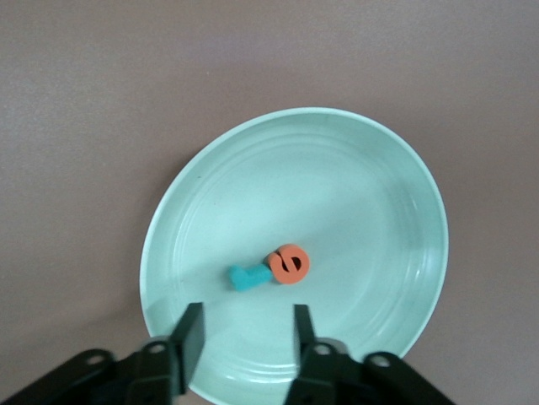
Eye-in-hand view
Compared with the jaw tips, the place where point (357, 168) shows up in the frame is higher.
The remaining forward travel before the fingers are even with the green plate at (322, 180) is 2.3 inches.
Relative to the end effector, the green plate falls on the right.
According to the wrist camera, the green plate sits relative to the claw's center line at 2.7 inches up.
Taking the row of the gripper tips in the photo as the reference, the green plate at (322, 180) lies above it.
